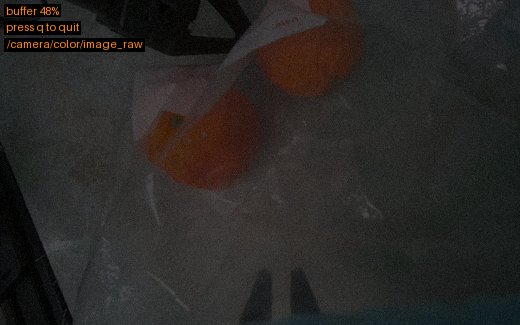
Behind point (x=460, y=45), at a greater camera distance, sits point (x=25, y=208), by 4.0in.
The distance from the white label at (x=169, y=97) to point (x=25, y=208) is 9.1in.
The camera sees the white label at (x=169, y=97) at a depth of 5.4in.
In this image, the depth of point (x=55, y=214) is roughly 9.4in.
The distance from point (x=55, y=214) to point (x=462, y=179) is 13.6in.
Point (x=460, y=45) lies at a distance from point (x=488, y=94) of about 1.5in.
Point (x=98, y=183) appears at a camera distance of 9.1in.
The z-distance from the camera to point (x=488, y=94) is 5.6in.
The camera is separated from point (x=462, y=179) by 5.4in.
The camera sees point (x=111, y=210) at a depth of 8.6in.
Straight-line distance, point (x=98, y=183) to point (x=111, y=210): 1.2in.
